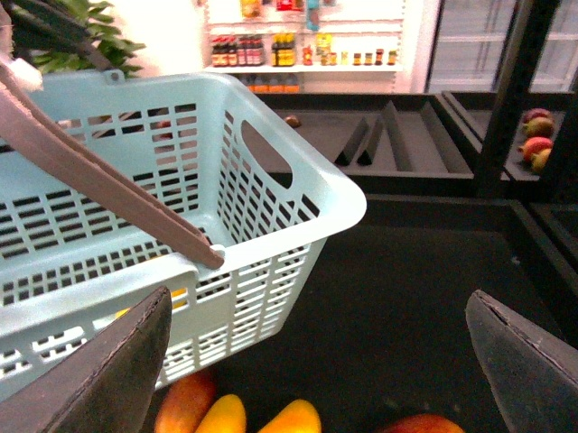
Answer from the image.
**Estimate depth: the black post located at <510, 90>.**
65.1 centimetres

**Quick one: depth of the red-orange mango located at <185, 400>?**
32.9 centimetres

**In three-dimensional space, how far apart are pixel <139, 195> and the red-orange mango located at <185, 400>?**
25.0 centimetres

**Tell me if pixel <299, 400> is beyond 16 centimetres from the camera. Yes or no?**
yes

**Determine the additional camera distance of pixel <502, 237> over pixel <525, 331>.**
64.9 centimetres

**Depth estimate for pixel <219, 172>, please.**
45.2 centimetres

